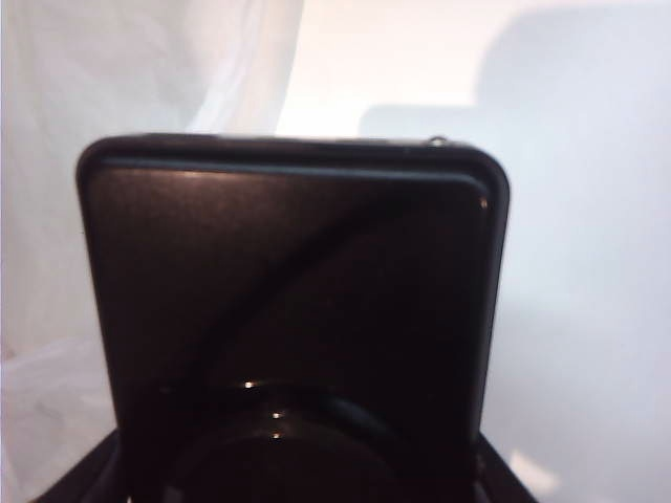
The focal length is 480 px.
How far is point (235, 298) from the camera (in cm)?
7.8
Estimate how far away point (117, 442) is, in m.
0.09
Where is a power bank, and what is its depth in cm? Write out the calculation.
Position in the image: (294, 293)
Edges: (99, 318), (491, 324)
Apparent size = sqrt((491 - 99)^2 + (324 - 318)^2) = 392 px
Actual size ≈ 6.6 cm
Distance from the camera = focal length * actual size / apparent size = 480 * 6.6 / 392 = 8.1 cm
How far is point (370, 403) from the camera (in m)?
0.08
